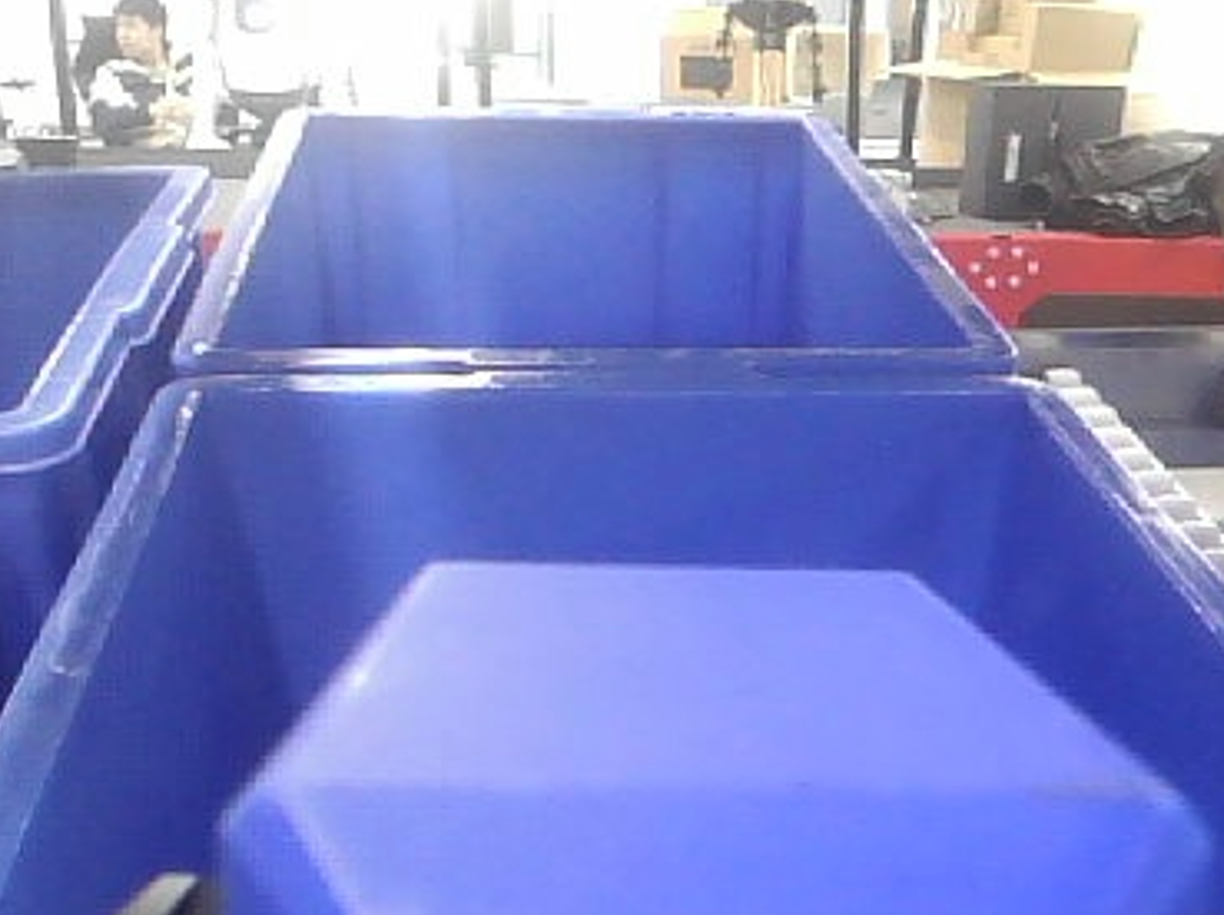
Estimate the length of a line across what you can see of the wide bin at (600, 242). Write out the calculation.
True span ~ 34.3 cm
Opposite edges: (227, 242), (923, 242)
Span in the image = 923 - 227 = 696 px
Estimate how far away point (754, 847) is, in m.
0.073
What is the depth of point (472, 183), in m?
1.047
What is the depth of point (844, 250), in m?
0.946
